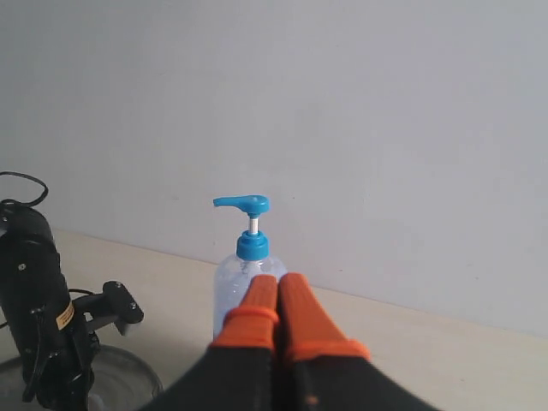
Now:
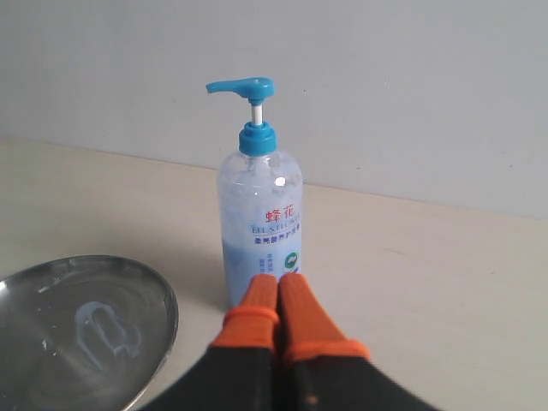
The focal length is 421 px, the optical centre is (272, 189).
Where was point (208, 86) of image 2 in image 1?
[214, 201]
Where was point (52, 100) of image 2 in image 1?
[62, 190]
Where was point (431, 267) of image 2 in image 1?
[405, 371]
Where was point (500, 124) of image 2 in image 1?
[463, 240]
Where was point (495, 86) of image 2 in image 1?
[457, 208]
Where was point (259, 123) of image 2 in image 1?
[254, 232]
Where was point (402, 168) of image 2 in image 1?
[379, 273]
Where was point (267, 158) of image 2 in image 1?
[260, 263]
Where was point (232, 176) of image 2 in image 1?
[228, 277]
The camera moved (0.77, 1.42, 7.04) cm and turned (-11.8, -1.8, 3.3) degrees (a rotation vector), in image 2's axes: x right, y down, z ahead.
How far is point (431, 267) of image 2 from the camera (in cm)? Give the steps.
Same point in image 1: (405, 371)
Lens distortion: small
With the camera's turn undone = (405, 371) rotated by (11.8, 1.8, -3.3) degrees = (418, 269)
Shift in x = 418 - 431 = -13 px
Pixels from centre = 418 - 272 = 146 px
Depth = (focal length * move right - pixels from centre * move ahead) / shift = (421 * 0.77 - 146 * 7.04) / (-13) = (324.17 - 1027.84) / (-13) = -703.67 / (-13) = 54.1 cm
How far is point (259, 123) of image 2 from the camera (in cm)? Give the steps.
Same point in image 1: (254, 232)
Lens distortion: small
With the camera's turn undone = (254, 232) rotated by (11.8, 1.8, -3.3) degrees = (267, 146)
Shift in y = 146 - 123 = 23 px
Pixels from centre = 146 - 189 = -43 px
Depth = (focal length * move down - pixels from centre * move ahead) / shift = (421 * 1.42 - (-43) * 7.04) / 23 = (597.82 - (-302.72)) / 23 = 900.54 / 23 = 39.2 cm
